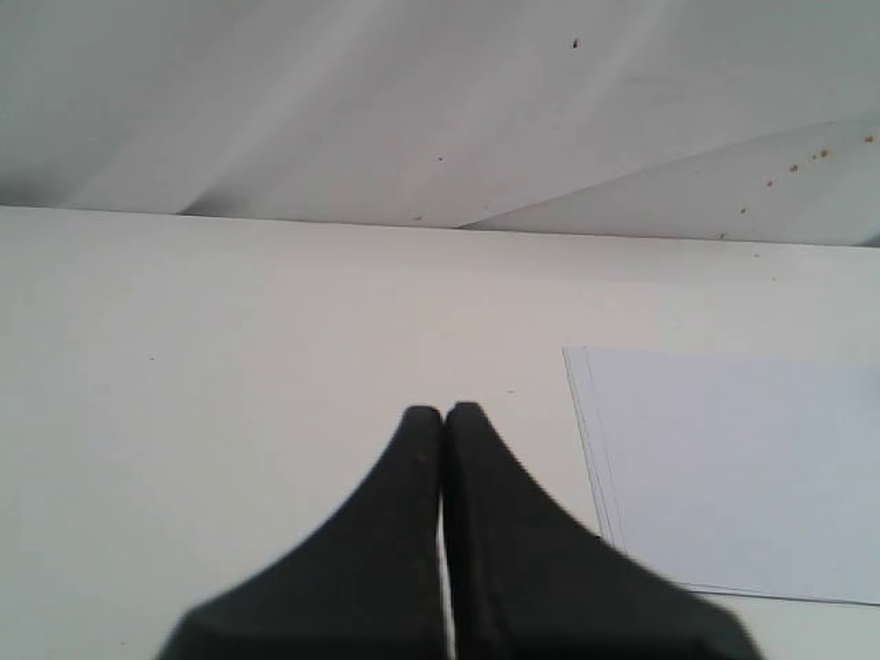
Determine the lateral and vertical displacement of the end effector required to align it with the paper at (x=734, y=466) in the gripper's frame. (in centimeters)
The gripper should go 17.4 centimeters right and 16.3 centimeters down.
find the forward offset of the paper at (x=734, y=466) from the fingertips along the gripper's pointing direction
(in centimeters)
Still 24.3 centimeters.
